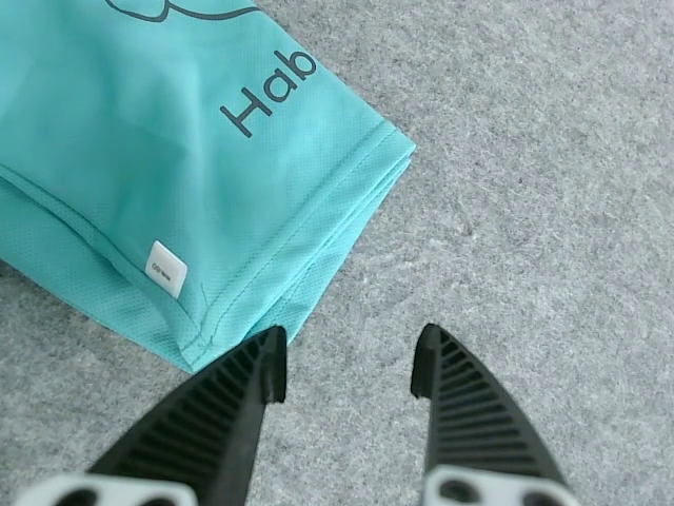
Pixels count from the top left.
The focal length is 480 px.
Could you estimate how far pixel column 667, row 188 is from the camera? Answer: 29.3 cm
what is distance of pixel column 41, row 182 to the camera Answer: 18.1 cm
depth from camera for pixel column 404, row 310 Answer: 22.5 cm
